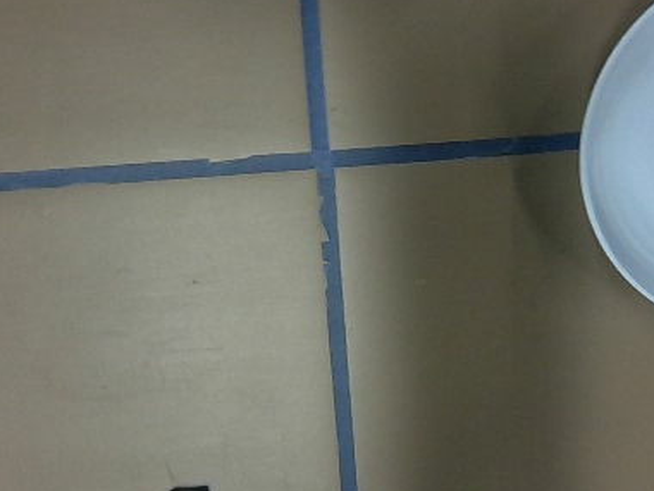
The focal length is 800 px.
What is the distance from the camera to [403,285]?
0.46m

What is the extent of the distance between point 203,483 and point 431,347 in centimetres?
16.0

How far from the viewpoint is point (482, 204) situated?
1.445 ft

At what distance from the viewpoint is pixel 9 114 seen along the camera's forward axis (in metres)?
0.45

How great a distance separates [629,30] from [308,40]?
17.3 centimetres

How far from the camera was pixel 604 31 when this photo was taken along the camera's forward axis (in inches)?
16.31

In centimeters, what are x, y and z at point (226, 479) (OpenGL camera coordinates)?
(-6.0, -14.0, -49.0)

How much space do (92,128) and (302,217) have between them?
125 mm

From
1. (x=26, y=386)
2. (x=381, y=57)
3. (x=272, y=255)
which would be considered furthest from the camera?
(x=26, y=386)

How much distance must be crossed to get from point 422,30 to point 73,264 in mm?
236

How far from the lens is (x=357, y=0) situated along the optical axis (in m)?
0.42

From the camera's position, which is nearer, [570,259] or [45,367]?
[570,259]

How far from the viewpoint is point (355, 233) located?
0.45 meters

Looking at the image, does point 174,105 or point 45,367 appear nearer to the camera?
point 174,105

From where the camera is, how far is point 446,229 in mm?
445

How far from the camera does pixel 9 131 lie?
45.1 centimetres

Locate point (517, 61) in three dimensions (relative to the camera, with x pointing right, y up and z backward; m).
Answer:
(0.103, 0.100, -0.421)

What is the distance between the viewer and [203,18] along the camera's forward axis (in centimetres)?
42.9

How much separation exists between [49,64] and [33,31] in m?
0.02

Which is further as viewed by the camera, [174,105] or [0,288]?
[0,288]

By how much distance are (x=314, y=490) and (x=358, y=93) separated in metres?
0.24

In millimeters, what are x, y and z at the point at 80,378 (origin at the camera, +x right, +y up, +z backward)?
(-143, -77, -482)

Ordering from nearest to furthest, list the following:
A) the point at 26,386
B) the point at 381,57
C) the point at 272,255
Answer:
the point at 381,57, the point at 272,255, the point at 26,386
